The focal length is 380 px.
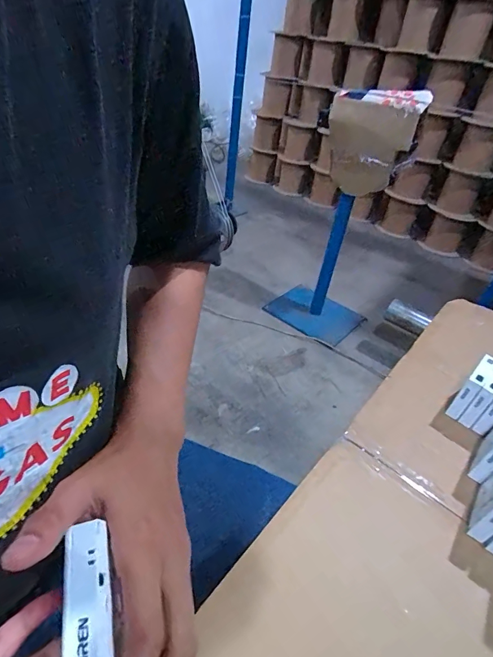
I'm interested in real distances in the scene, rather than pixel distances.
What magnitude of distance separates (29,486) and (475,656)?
1.554 feet

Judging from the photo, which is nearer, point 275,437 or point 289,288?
point 275,437

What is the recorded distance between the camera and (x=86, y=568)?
209 mm

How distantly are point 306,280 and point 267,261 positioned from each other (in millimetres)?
377

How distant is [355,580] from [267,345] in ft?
4.83

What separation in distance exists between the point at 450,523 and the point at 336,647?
0.21 m

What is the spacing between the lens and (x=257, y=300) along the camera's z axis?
2.19 meters

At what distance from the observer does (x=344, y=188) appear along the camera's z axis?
1697 millimetres

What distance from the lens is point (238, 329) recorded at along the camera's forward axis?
80.51 inches

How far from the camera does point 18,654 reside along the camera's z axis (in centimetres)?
21.6

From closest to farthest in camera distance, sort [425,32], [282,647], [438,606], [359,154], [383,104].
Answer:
[438,606]
[282,647]
[383,104]
[359,154]
[425,32]

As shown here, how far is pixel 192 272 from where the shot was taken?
414 mm

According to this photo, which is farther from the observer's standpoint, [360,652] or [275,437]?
[275,437]

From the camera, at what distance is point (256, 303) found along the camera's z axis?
217.5 centimetres

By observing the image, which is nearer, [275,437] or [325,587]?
[325,587]

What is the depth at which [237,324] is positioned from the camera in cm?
206.7

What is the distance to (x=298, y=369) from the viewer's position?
1.81 meters

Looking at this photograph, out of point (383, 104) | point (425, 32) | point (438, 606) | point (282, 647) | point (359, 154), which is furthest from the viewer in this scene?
point (425, 32)

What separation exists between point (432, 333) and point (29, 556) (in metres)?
0.99

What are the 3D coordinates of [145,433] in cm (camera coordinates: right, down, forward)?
(-8.0, 8.4, 30.2)

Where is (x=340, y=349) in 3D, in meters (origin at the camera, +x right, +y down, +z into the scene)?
(0.486, 0.111, 1.970)

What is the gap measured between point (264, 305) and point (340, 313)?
0.47 metres

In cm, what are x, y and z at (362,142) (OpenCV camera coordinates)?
(46.5, -74.4, 153.0)
